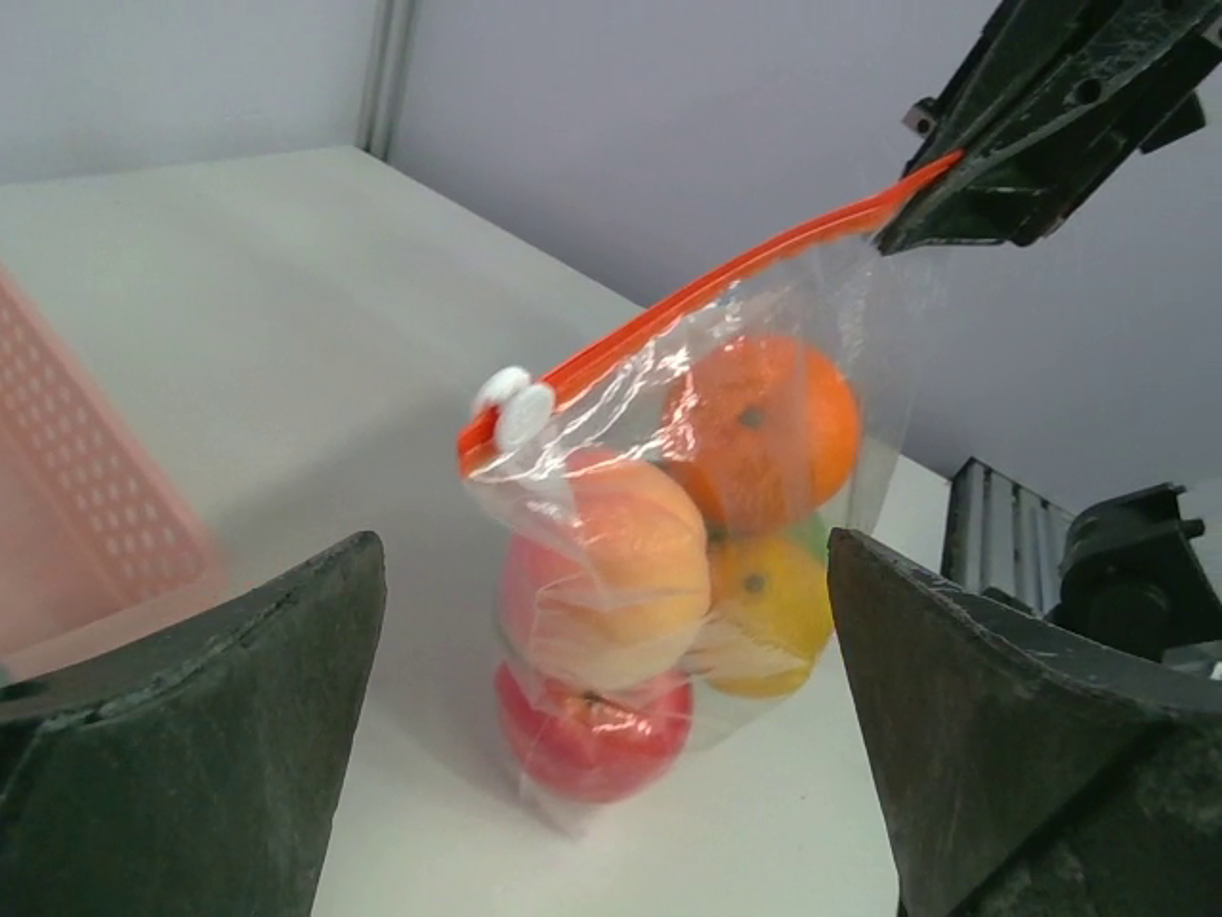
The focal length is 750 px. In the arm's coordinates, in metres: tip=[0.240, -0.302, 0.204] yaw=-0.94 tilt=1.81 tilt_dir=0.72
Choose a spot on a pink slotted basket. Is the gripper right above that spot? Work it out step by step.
Pink slotted basket: pixel (107, 558)
Going straight down, the gripper lands: below the image
Offset right in the image ≈ -0.163 m
Offset up in the image ≈ 0.116 m
Image right, in the arm's axes = (cos(yaw), sin(yaw)) = (cos(-0.94), sin(-0.94)) = (0.590, -0.808)
Image up, in the arm's axes = (-sin(yaw), cos(yaw)) = (0.808, 0.590)
Move = offset right * image right + offset up * image up = -0.163 * (0.590, -0.808) + 0.116 * (0.808, 0.590) = (-0.002, 0.200) m
Goal = tip + move = (0.240, -0.302) + (-0.002, 0.200) = (0.238, -0.102) m
Distance to move = sqrt((-0.002)^2 + 0.200^2) = 0.200 m
Lined up (within 0.02 m)? 0.200 >= 0.02, so no
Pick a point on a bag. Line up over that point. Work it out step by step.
Bag: pixel (673, 476)
Going straight down, the gripper lands: below the image
Offset right in the image ≈ 0.022 m
Offset up in the image ≈ 0.051 m
Image right, in the arm's axes = (cos(yaw), sin(yaw)) = (cos(-0.94), sin(-0.94)) = (0.590, -0.808)
Image up, in the arm's axes = (-sin(yaw), cos(yaw)) = (0.808, 0.590)
Move = offset right * image right + offset up * image up = 0.022 * (0.590, -0.808) + 0.051 * (0.808, 0.590) = (0.054, 0.012) m
Goal = tip + move = (0.240, -0.302) + (0.054, 0.012) = (0.294, -0.290) m
Distance to move = sqrt(0.054^2 + 0.012^2) = 0.055 m
Lined up before moving (within 0.02 m)? 0.055 >= 0.02, so no
